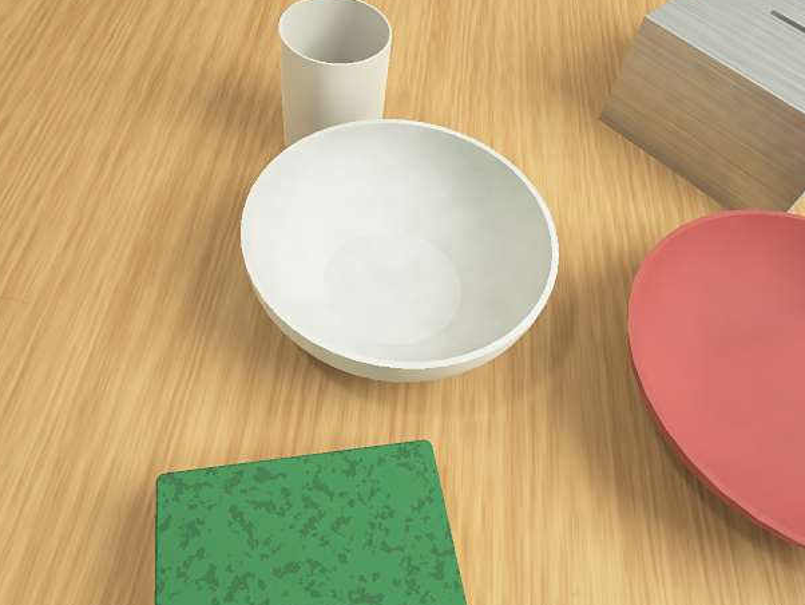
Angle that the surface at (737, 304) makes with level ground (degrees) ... 28 deg
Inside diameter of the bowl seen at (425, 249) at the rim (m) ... 0.139 m
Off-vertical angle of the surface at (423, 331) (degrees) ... 89 deg
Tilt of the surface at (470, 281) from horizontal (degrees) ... 29 deg
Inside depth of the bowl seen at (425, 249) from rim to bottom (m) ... 0.045 m
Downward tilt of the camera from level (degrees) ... 56 deg
